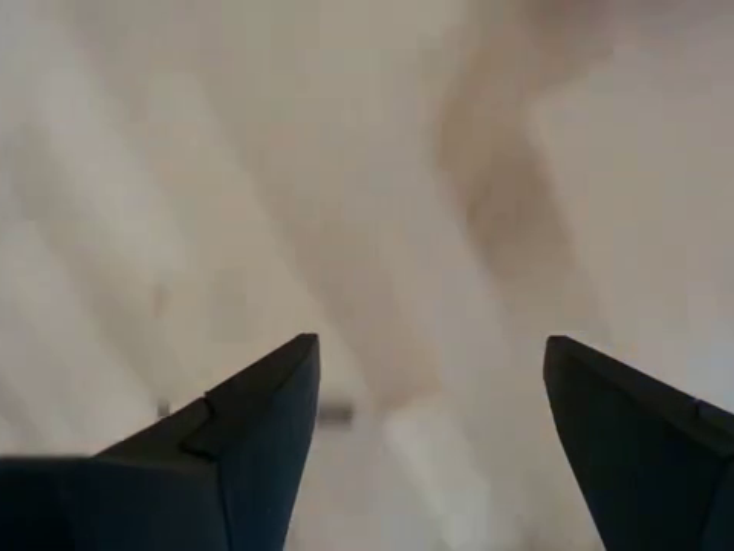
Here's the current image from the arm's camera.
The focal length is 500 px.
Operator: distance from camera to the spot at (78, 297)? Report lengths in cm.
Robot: 32.0 cm
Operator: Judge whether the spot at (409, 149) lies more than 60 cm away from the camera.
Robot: no
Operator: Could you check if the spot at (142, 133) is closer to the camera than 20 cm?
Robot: no
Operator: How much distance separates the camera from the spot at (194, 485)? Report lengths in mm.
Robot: 54 mm
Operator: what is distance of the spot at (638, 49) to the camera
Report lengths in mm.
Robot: 213 mm
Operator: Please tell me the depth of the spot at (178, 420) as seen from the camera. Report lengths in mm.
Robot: 69 mm
